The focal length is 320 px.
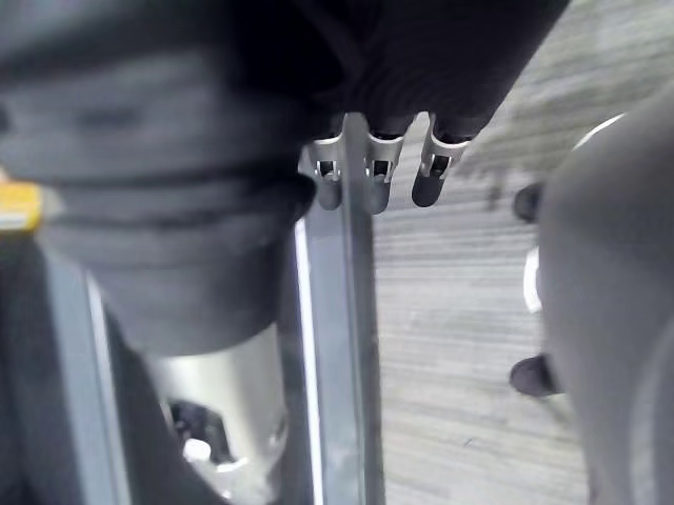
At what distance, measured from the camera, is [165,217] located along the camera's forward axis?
73mm

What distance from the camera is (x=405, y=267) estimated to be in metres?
0.665

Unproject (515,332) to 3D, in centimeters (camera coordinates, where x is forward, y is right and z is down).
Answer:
(59.0, 34.4, 12.5)

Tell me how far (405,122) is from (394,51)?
0.131 ft

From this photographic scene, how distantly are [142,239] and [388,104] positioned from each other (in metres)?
0.068

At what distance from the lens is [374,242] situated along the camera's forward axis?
2.259ft

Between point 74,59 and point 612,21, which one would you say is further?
point 612,21

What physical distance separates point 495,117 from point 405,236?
10.02 inches

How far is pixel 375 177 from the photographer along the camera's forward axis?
0.496ft

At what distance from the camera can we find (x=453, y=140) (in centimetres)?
11.5

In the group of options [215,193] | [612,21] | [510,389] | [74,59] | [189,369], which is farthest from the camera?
[510,389]

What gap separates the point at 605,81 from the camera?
478 millimetres

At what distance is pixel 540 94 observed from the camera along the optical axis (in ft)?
1.687

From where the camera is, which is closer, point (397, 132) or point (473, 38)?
point (473, 38)

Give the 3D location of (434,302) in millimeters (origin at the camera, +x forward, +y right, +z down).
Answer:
(650, 215, 76)

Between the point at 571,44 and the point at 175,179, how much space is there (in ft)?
2.191

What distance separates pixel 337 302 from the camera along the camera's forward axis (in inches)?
23.73

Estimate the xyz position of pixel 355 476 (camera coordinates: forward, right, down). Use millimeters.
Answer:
(641, 54, 422)

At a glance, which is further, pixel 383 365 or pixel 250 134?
pixel 383 365

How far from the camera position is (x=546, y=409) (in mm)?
587

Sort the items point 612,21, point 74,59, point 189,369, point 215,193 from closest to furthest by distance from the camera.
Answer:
point 74,59 < point 215,193 < point 189,369 < point 612,21

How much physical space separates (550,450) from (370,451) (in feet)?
1.121
